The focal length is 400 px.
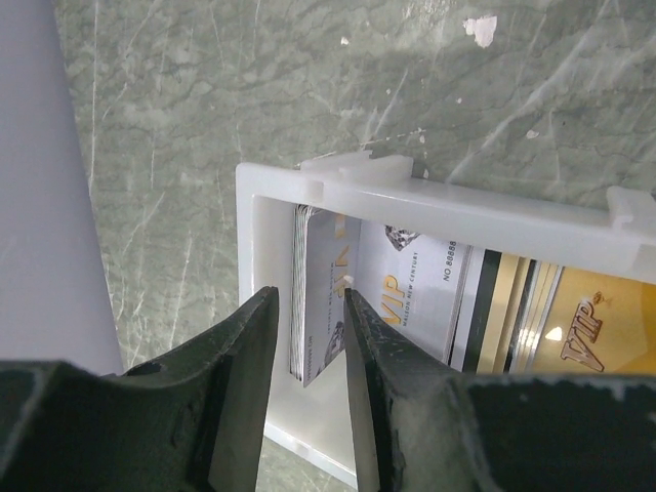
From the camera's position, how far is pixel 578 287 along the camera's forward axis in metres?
0.16

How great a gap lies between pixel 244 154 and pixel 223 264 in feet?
0.27

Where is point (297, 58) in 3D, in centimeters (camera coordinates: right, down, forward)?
(-1.5, -9.9, 20.8)

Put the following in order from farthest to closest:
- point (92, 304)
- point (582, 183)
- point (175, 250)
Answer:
point (92, 304)
point (175, 250)
point (582, 183)

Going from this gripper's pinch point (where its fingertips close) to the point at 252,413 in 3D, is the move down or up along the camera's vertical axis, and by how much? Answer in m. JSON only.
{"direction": "down", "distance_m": 0.020}

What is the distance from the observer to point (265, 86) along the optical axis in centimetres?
22.3

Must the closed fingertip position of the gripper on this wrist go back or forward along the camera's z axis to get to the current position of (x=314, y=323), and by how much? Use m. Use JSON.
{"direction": "forward", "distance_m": 0.028}

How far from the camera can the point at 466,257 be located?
0.554ft

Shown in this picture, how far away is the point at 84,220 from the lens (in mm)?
374

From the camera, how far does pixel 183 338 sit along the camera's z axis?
0.34 metres

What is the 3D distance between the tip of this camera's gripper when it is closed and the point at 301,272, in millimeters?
20

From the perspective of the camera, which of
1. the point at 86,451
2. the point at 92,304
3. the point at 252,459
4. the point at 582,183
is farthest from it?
the point at 92,304

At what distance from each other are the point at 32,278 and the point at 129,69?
0.20 m

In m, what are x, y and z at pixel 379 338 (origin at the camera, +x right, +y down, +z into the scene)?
(0.012, 0.021, 0.095)

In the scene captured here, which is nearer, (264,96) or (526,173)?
(526,173)

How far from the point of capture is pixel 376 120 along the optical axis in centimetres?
19.4

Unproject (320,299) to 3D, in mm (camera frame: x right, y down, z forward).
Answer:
(-3, 22, 177)

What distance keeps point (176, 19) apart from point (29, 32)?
0.16 metres

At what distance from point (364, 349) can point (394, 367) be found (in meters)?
0.01

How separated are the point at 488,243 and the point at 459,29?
0.352 feet

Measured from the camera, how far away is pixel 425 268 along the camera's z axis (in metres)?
0.18

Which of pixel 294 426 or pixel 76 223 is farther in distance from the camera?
pixel 76 223

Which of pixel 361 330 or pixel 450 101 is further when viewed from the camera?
pixel 450 101

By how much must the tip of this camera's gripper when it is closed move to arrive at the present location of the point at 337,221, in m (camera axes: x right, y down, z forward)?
(0.003, -0.030, 0.024)

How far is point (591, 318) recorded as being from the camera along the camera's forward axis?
0.16 m

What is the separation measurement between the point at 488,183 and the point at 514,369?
8.2 centimetres

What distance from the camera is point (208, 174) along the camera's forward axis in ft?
0.88
